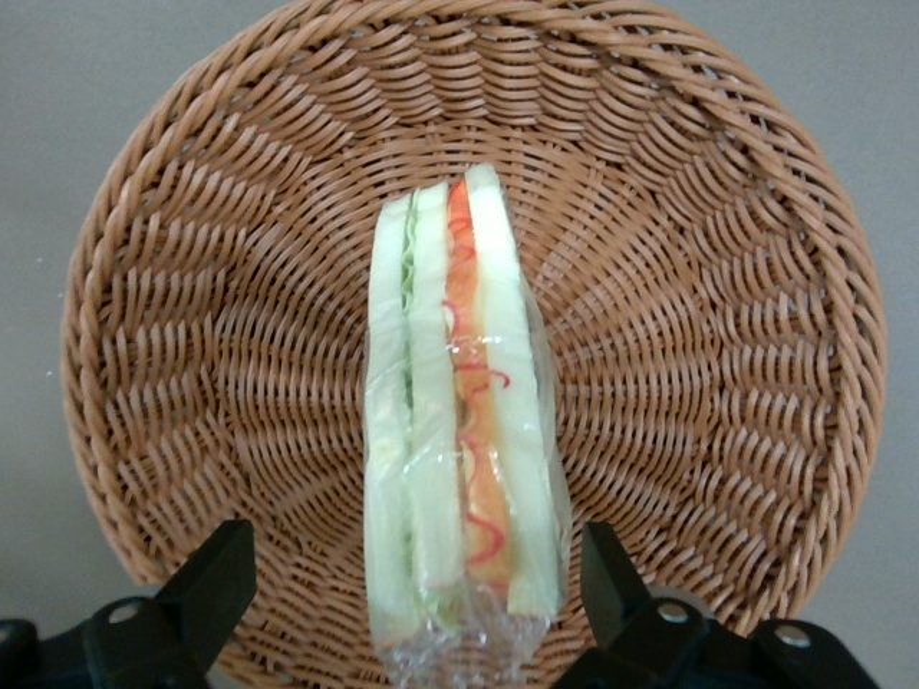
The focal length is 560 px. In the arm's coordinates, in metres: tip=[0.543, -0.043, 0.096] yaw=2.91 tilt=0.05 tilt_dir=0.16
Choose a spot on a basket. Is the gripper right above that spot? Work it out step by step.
Basket: pixel (697, 259)
Spot straight below the gripper: (422, 530)
Offset right in the image ≈ 0.104 m
Offset up in the image ≈ 0.076 m
Image right, in the arm's axes = (cos(yaw), sin(yaw)) = (cos(2.91), sin(2.91)) = (-0.973, 0.230)
Image up, in the arm's axes = (-sin(yaw), cos(yaw)) = (-0.230, -0.973)
Move = offset right * image right + offset up * image up = 0.104 * (-0.973, 0.230) + 0.076 * (-0.230, -0.973) = (-0.119, -0.050) m
New position = tip + move = (0.543, -0.043) + (-0.119, -0.050) = (0.424, -0.093) m
Length of the move = sqrt((-0.119)^2 + (-0.050)^2) = 0.129 m
Lined up (within 0.02 m)? 0.129 >= 0.02, so no
